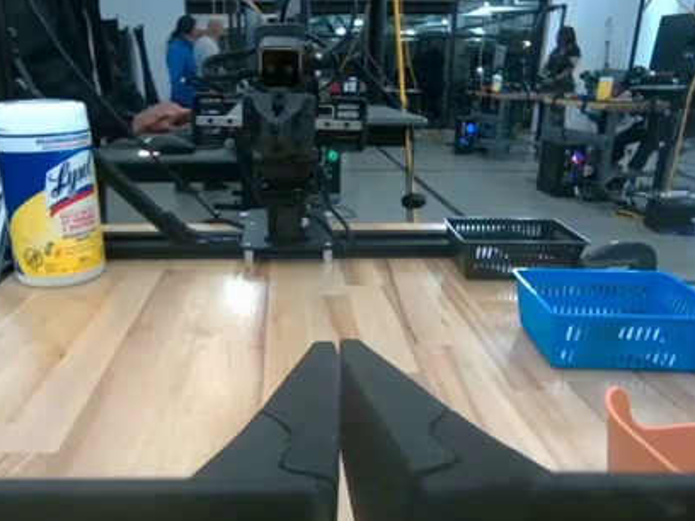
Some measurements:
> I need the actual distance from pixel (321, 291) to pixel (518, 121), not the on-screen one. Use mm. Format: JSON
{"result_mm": 5944}
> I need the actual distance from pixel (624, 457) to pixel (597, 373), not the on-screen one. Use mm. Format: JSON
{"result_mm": 222}
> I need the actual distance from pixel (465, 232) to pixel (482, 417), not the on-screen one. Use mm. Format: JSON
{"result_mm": 413}
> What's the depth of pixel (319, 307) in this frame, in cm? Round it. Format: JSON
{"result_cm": 61}
